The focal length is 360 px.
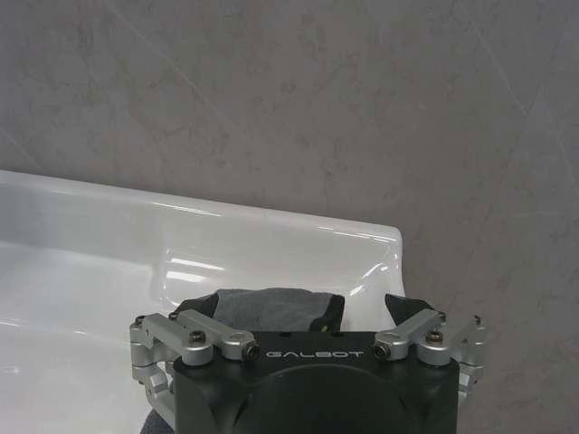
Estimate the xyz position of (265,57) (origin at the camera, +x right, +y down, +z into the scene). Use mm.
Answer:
(-16, -128, 279)

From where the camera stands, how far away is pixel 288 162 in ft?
1.032

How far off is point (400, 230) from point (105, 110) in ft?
0.942

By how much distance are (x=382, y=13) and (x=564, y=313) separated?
343 mm

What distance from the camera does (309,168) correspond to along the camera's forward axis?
1.035 ft

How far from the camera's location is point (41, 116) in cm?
31.4

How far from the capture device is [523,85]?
0.273 m

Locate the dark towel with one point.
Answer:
[272,308]

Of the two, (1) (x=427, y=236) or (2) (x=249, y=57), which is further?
(1) (x=427, y=236)

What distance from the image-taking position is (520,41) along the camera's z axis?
0.853ft

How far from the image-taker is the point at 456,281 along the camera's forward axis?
354mm

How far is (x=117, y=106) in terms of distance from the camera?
0.305m

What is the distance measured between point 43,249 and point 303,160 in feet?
0.854

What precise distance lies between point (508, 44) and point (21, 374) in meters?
0.433

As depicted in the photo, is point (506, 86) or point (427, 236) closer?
point (506, 86)

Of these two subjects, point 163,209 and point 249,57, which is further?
point 163,209

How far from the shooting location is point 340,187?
0.320 meters

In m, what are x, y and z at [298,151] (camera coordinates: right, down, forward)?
(0.011, -0.059, 0.309)
